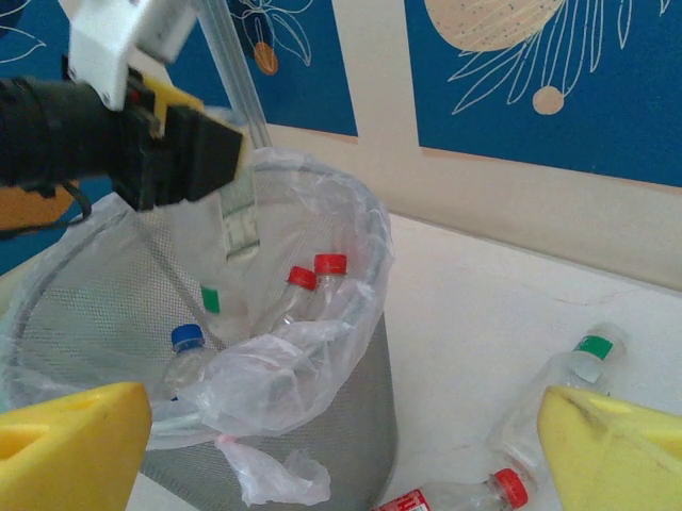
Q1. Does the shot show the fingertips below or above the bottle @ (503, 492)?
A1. In the shot, the fingertips are above the bottle @ (503, 492).

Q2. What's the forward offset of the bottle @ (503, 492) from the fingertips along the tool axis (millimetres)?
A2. 156 mm from the fingertips.

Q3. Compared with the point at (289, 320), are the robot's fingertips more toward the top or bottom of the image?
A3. The robot's fingertips are nearer the bottom of the image than the point at (289, 320).

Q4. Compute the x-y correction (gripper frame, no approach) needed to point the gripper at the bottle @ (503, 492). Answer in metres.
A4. Shift 0.137 m right and 0.265 m down.

